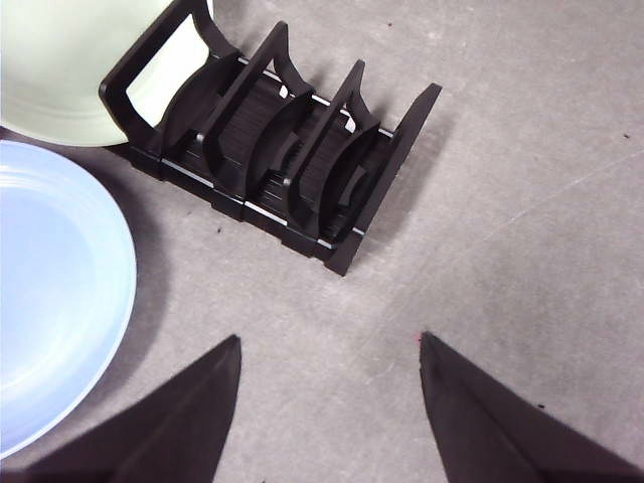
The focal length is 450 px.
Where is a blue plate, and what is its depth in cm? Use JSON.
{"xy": [67, 264], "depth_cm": 29.3}
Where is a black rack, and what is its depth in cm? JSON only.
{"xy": [298, 165], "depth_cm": 26.0}
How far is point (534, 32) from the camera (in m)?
0.423
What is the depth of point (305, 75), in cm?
37.7
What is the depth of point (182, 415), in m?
0.084
